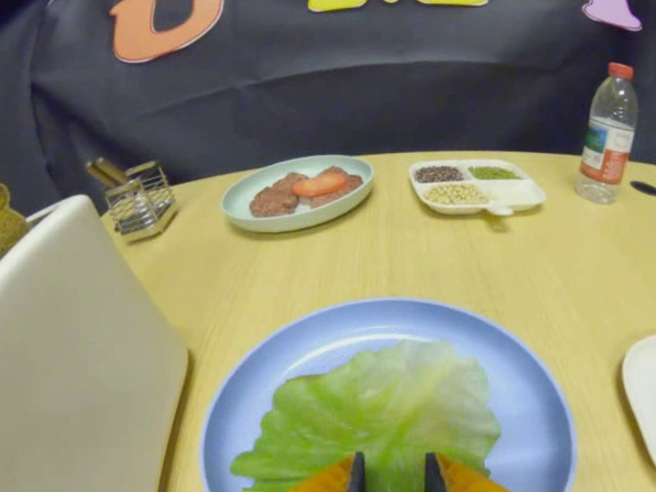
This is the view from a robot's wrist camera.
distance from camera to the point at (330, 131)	0.72 m.
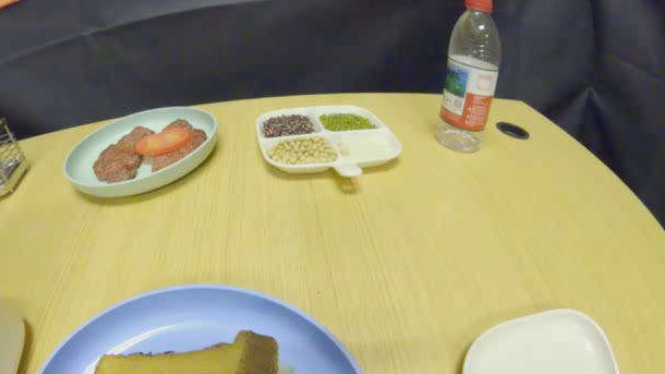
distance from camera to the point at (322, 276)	0.26 m.
